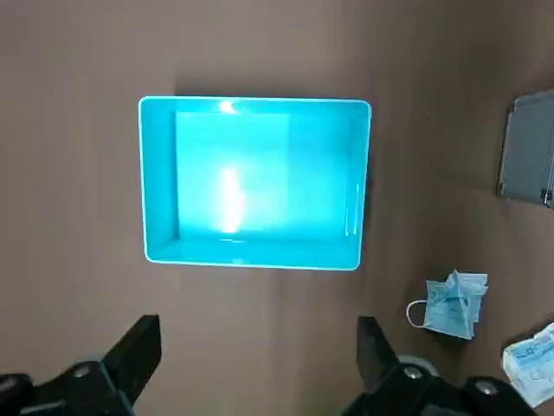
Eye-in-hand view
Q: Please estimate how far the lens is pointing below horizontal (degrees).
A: 80 degrees
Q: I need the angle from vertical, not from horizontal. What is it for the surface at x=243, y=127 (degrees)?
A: 90 degrees
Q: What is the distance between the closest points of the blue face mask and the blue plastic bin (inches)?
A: 6 inches
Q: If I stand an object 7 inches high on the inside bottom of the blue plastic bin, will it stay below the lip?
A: no
